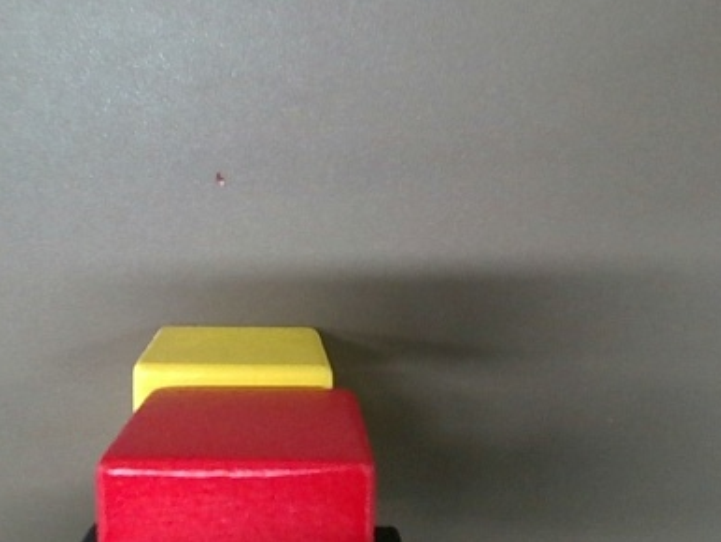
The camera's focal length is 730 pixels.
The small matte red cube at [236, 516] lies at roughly 13 cm from the camera.
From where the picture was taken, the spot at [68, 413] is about 21 cm away.
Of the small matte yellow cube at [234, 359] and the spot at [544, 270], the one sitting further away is the spot at [544, 270].
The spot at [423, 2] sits 21 cm from the camera.
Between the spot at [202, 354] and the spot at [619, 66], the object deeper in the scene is the spot at [619, 66].
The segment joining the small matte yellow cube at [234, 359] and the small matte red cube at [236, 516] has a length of 6 cm.
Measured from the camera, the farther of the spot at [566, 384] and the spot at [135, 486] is the spot at [566, 384].
